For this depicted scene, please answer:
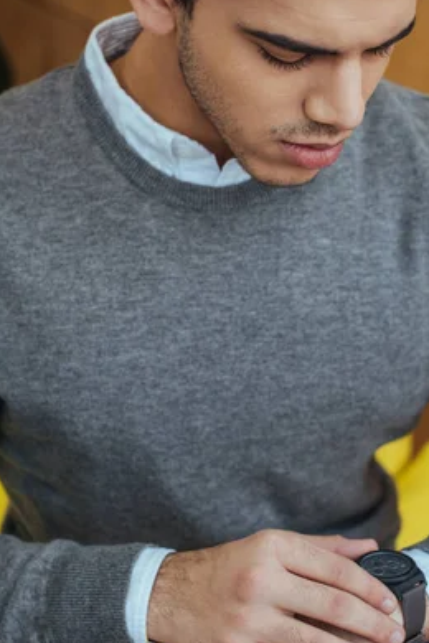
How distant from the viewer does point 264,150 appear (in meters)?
1.24

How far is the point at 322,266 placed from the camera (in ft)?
4.47

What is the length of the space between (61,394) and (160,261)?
0.55 feet

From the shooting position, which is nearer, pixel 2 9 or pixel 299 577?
pixel 299 577

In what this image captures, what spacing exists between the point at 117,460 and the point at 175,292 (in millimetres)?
189

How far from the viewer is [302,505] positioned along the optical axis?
144cm

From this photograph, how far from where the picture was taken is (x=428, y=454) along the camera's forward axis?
1.94 metres

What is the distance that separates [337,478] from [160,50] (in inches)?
19.9

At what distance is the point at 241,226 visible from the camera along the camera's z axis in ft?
4.41

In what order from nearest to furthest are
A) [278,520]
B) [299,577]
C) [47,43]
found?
[299,577], [278,520], [47,43]

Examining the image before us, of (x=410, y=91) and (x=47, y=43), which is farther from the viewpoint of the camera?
(x=47, y=43)

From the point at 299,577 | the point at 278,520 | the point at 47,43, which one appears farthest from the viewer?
the point at 47,43

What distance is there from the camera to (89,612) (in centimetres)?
118

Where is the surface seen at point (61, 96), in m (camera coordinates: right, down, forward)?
(-0.16, -0.24, 1.38)

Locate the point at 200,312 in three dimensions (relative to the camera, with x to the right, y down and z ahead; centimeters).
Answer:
(-1, -1, 132)

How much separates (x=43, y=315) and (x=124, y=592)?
0.30 metres

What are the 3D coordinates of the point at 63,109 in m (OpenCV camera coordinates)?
(-0.16, -0.22, 1.37)

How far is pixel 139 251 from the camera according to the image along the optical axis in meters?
1.32

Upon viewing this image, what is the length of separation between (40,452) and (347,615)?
0.41 metres

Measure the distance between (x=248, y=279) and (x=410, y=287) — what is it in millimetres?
181

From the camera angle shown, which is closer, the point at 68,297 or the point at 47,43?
the point at 68,297

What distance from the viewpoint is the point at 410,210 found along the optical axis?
1.40 meters

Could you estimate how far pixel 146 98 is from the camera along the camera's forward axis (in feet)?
4.51
